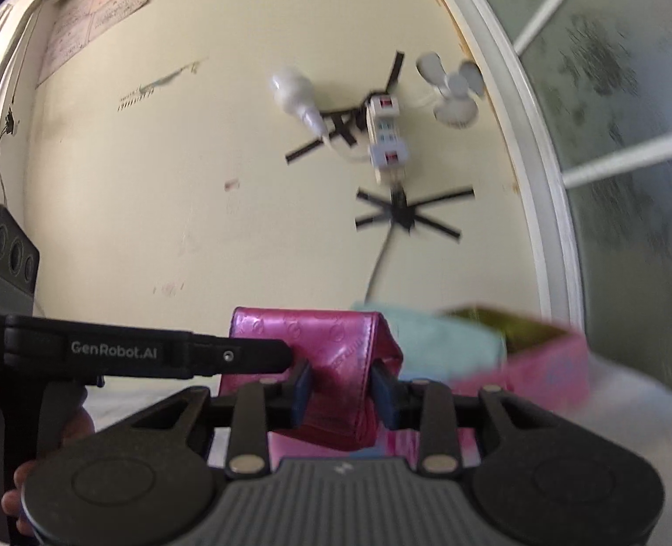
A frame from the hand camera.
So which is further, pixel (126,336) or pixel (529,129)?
Between pixel (126,336) and pixel (529,129), the more distant from the lens is pixel (529,129).

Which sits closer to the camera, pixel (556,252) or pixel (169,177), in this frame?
Of pixel (169,177) and pixel (556,252), the one nearer the lens is pixel (556,252).

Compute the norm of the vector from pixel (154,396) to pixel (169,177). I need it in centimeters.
Between pixel (154,396) and pixel (169,177), the distance is 46.5cm.

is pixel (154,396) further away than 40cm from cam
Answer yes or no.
yes

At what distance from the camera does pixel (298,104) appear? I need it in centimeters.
From the lens, pixel (298,104) is about 52.6cm away.

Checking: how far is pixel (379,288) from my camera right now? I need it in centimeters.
Measured from the camera, pixel (379,288) is 59.3cm away.

